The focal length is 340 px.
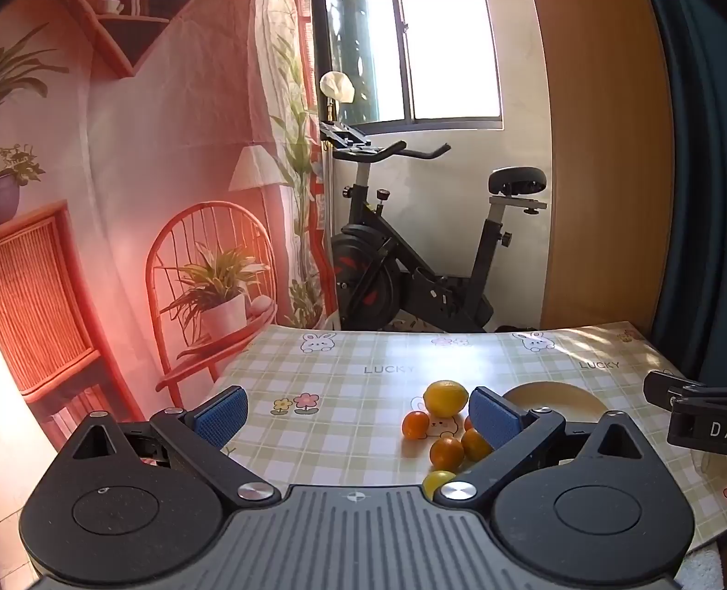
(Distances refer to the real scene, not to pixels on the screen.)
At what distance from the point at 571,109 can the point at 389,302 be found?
1.05 metres

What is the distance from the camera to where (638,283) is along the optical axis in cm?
61.8

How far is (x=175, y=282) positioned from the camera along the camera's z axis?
0.67m

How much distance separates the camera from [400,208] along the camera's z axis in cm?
160.8

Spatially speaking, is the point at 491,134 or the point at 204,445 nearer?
the point at 204,445

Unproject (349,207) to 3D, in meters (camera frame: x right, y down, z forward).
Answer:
(-0.063, -0.410, 1.573)

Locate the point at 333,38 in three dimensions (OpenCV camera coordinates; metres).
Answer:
(-0.163, -1.465, 1.564)

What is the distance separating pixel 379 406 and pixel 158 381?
0.48 meters

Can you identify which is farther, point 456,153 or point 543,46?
point 456,153

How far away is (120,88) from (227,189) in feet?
1.25

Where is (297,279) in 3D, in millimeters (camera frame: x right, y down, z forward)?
(-228, -55, 1182)

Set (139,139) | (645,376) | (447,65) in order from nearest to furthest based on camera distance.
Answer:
(645,376) → (139,139) → (447,65)

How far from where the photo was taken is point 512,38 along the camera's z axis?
3.413ft

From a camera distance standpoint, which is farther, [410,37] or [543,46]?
[410,37]

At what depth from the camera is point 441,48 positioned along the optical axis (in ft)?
4.28

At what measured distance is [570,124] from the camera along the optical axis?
23.66 inches

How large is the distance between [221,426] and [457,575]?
0.319 ft

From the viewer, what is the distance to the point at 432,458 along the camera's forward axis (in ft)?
1.23

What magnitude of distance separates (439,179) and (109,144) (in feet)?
4.27

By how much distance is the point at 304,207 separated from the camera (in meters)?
1.18

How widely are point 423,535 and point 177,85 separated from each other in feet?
2.83

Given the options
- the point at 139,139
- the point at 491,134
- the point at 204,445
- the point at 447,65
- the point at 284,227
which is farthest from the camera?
the point at 447,65

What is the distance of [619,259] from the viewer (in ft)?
2.08
